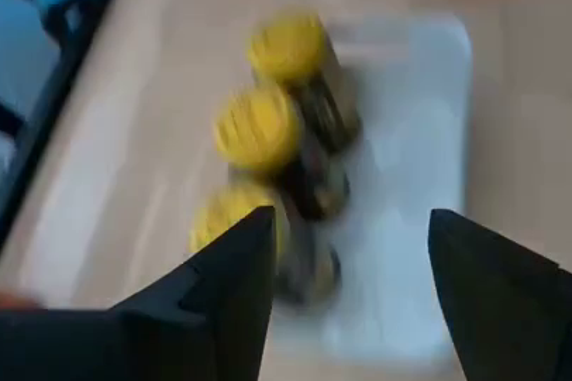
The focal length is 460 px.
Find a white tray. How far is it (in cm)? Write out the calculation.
Location: (378, 326)
Endpoints: (360, 361), (383, 16)
Apparent size = √((383 - 360)² + (361 - 16)²) = 346 px
Actual size ≈ 21.3 cm
Distance from the camera = focal length · actual size / apparent size = 460 · 21.3 / 346 = 28.3 cm
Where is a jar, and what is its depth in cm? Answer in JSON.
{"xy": [293, 61], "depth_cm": 25.8}
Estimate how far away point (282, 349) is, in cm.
29.6
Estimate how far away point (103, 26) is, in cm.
53.2
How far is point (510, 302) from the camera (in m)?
0.070
